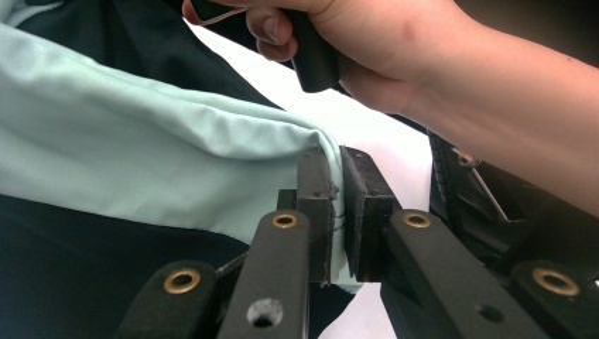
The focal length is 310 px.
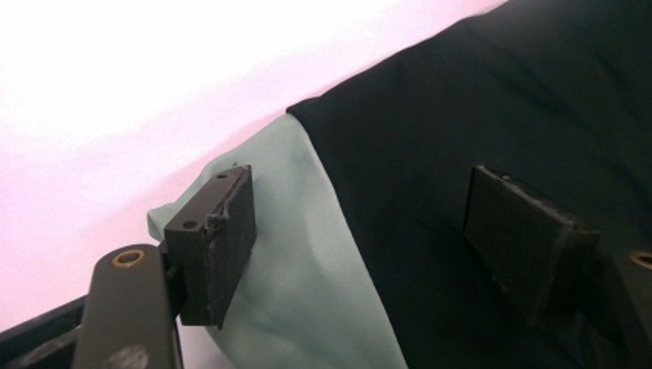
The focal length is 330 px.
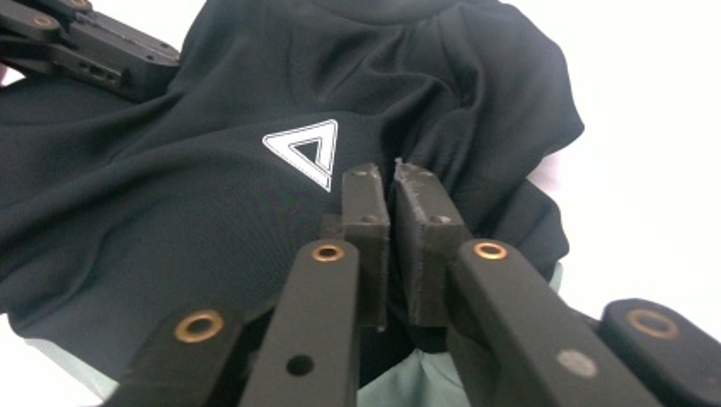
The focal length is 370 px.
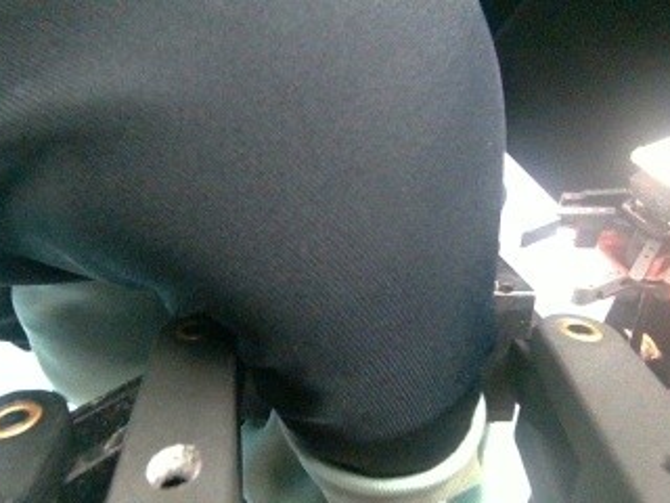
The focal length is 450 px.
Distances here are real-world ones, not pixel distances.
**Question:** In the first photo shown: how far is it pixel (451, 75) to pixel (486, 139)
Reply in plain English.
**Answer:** 0.039 metres

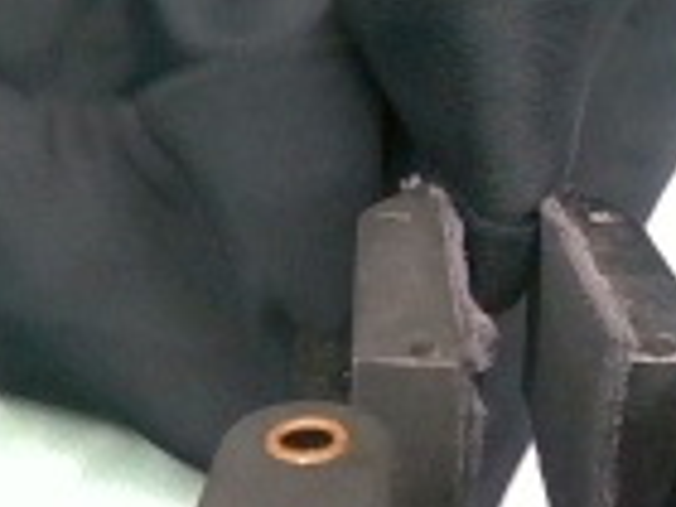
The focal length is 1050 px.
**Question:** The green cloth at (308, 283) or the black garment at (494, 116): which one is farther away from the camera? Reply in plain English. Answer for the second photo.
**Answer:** It's the black garment.

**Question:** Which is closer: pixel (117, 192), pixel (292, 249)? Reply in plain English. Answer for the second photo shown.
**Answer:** Pixel (292, 249), by the look of it.

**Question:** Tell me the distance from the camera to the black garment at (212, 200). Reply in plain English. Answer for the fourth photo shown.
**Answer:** I'd say 0.061 metres.

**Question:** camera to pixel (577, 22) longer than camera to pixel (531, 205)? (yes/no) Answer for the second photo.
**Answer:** yes

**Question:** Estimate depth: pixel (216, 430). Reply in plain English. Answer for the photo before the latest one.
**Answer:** Looks like 0.055 metres.

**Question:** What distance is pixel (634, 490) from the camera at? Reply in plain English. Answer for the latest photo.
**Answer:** It's 0.077 metres away.

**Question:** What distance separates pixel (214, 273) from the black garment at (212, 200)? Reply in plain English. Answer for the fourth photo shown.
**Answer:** Close to 0.010 metres.

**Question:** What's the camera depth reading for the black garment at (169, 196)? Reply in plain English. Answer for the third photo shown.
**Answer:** The depth is 0.137 metres.

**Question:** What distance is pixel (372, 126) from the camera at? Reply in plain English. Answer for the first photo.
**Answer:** 0.338 metres or so.

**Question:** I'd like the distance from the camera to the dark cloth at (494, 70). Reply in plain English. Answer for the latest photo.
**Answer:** 0.105 metres from the camera.

